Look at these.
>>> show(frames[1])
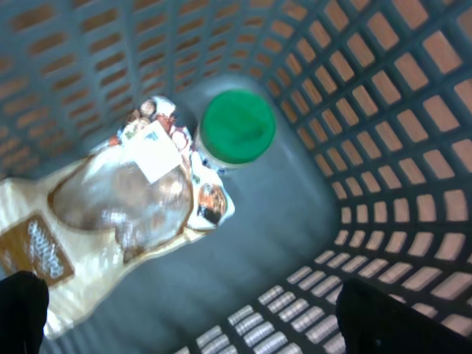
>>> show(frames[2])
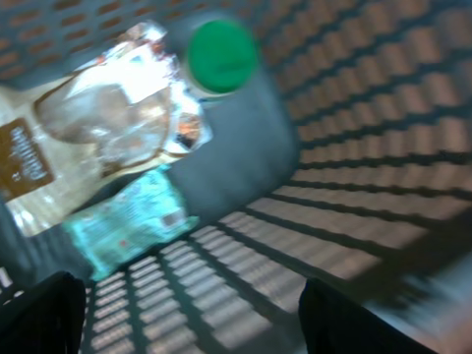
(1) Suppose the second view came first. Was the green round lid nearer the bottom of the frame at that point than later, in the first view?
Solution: no
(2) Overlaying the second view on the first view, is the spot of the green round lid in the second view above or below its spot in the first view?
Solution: above
